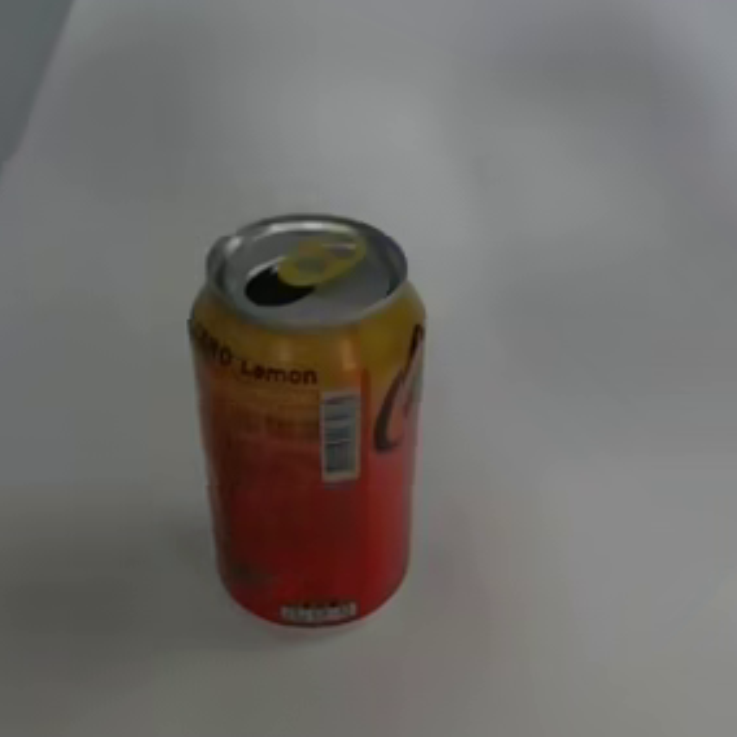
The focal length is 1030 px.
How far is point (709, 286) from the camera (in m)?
0.526
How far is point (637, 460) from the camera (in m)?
0.420
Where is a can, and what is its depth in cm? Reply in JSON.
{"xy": [307, 367], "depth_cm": 26.1}
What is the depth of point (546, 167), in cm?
61.1
